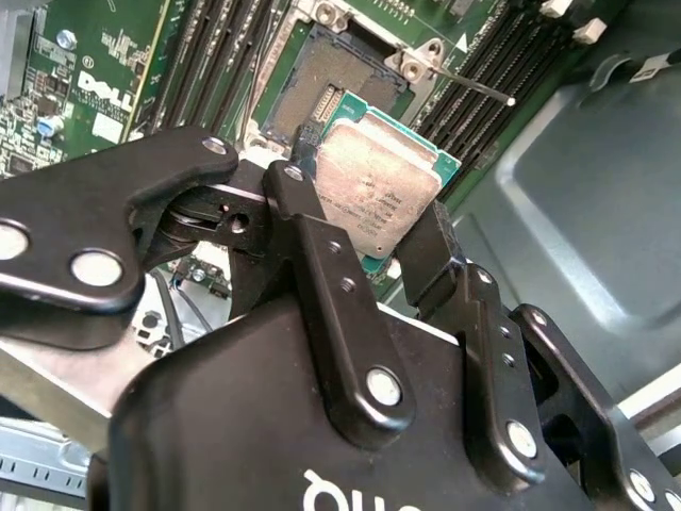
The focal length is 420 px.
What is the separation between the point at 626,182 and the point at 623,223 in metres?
0.018

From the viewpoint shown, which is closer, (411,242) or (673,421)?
(673,421)

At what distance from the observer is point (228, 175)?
106 millimetres

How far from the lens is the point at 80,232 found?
0.065m

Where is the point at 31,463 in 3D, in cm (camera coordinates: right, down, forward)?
(-18.2, 12.4, 24.7)

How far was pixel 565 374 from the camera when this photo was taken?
107 millimetres

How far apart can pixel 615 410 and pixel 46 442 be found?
10.93 inches

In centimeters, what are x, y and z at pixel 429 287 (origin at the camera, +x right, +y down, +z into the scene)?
(2.9, 1.1, 13.5)

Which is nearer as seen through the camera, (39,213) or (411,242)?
(39,213)

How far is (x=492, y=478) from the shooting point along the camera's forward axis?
0.069m

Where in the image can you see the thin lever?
[474,86]

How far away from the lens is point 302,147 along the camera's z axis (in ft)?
0.443

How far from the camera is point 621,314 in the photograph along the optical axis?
13.2cm

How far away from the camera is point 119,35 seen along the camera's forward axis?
192 millimetres

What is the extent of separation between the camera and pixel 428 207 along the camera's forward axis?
0.151 m

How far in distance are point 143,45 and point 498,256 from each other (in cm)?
19.3

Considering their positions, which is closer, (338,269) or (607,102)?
(338,269)

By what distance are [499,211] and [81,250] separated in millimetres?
191
